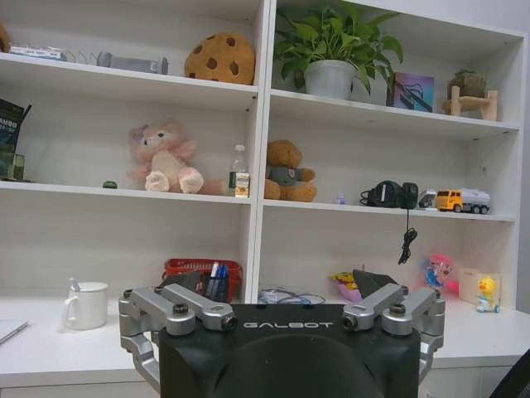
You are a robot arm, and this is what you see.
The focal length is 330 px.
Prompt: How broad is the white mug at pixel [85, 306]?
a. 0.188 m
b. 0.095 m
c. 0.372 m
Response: b

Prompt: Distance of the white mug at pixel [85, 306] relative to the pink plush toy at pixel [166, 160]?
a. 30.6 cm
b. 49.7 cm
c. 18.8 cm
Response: b

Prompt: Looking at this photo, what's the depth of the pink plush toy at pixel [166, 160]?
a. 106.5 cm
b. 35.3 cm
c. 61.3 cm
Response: a

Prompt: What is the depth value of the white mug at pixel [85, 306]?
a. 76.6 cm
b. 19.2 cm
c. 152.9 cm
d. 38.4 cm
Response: a

